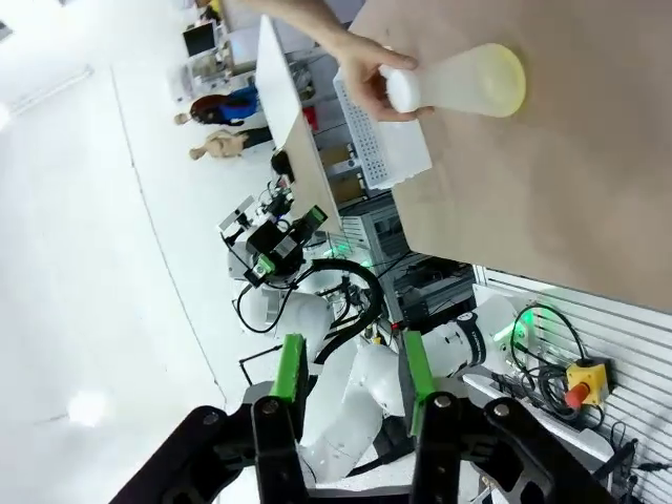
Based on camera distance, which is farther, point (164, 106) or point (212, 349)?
point (212, 349)

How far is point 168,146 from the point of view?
4.098 metres

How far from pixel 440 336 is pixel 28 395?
546.4cm

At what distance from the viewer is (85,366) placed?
155.45 inches

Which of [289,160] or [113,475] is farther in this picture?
[113,475]

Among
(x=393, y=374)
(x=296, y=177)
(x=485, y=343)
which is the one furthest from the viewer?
(x=296, y=177)

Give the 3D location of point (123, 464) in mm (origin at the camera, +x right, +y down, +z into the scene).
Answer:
(-2466, 2340, 3434)

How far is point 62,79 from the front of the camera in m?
3.455

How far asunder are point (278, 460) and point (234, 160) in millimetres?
4662

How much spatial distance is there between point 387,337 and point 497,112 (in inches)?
64.78

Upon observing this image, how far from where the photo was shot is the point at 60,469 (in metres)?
3.342

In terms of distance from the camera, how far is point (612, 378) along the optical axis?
564 mm

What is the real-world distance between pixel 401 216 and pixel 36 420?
5591 mm

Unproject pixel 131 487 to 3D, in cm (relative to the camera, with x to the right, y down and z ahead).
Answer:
(-5.3, 5.8, 7.5)

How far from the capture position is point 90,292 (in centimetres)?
392.8

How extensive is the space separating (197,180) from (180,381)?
2520 millimetres

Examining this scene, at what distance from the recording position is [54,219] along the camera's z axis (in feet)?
12.141

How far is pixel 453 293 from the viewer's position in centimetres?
204.0

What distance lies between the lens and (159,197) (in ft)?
13.543

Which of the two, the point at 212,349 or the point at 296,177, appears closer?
the point at 296,177

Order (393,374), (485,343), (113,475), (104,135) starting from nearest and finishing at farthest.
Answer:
(393,374), (485,343), (113,475), (104,135)

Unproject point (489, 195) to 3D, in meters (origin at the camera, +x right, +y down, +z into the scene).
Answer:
(0.247, -0.105, 0.586)

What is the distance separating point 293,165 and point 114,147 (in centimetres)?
298.7
